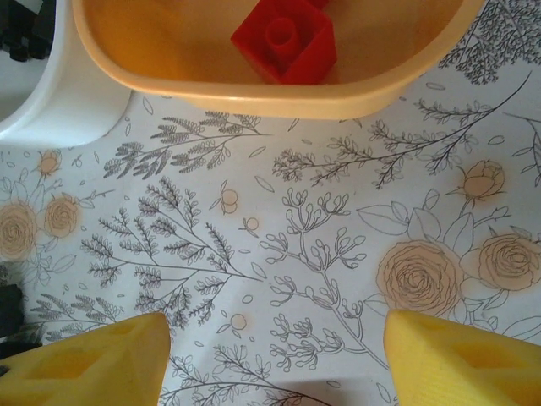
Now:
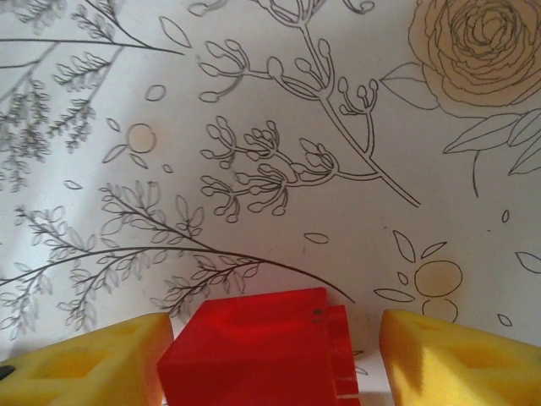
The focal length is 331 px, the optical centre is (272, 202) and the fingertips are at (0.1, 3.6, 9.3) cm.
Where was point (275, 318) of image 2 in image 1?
out of view
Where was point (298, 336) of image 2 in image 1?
out of view
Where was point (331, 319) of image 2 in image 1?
out of view
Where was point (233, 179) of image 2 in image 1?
[287, 347]
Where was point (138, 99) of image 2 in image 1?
[238, 301]
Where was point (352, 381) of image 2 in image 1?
out of view
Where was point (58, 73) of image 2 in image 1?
[197, 285]
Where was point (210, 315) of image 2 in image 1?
out of view
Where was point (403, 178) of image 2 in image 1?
[379, 353]
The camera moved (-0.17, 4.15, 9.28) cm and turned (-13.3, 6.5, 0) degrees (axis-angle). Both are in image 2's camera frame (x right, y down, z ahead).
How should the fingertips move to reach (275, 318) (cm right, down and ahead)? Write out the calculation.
Same point in image 1: out of view, so can't triangulate
Depth ≈ 8.4 cm
Right of the camera = (x - centre x) · depth / focal length = (275 - 272) · 8.4 / 331 = 0.1 cm
Down from the camera = (y - centre y) · depth / focal length = (318 - 202) · 8.4 / 331 = 2.9 cm
Offset = (right, down, depth) - fingertips = (0.1, 2.9, 8.4) - (0.1, 3.6, 9.3) = (0.0, -0.7, -0.9) cm
Between the fingers? yes
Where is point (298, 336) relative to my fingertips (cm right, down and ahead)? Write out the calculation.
Same point in image 1: out of view, so can't triangulate
Depth ≈ 7.4 cm
Right of the camera = (x - centre x) · depth / focal length = (298 - 272) · 7.4 / 331 = 0.6 cm
Down from the camera = (y - centre y) · depth / focal length = (336 - 202) · 7.4 / 331 = 3.0 cm
Offset = (right, down, depth) - fingertips = (0.6, 3.0, 7.4) - (0.1, 3.6, 9.3) = (0.5, -0.6, -1.9) cm
Between the fingers? maybe
